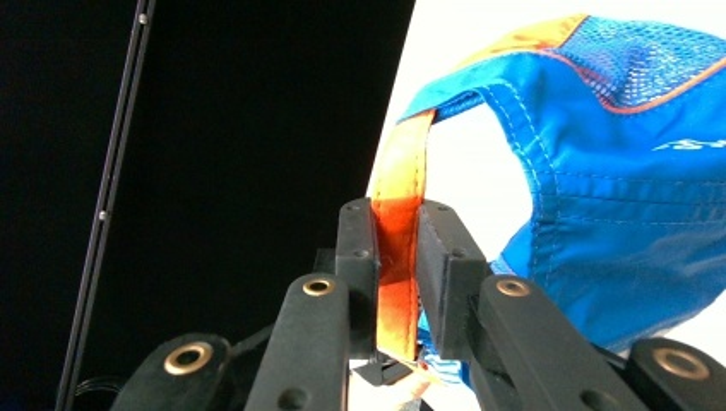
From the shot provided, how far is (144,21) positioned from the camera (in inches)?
37.29

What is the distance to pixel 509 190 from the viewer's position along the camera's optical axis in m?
0.417

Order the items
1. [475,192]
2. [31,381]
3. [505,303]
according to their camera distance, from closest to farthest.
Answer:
[505,303]
[475,192]
[31,381]

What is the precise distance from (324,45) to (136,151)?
2.067 feet

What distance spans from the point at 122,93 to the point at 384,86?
0.777m

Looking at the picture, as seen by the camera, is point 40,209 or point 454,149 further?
point 40,209

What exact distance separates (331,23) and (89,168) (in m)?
0.797

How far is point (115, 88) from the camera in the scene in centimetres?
95.6

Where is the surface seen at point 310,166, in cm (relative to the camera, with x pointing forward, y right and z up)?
(124.4, -16.9, 13.2)

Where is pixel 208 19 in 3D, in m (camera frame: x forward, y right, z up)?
(1.015, -0.422, 0.514)

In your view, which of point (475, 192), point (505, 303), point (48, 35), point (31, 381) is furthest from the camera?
point (31, 381)

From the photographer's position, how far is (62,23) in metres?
0.884

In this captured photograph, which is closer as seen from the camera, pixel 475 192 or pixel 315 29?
pixel 475 192

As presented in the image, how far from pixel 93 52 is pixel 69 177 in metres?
0.324

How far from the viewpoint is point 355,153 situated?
1.299 m

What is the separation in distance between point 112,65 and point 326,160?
641mm

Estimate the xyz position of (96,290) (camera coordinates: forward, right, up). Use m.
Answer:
(1.035, -0.743, -0.235)

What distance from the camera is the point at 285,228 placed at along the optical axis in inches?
49.76

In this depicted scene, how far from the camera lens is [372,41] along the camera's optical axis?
1.214 m

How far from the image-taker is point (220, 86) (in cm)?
106.7

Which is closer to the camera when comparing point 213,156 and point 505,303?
point 505,303

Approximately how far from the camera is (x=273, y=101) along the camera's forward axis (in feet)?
3.732

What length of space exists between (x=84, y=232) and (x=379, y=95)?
96.8 centimetres
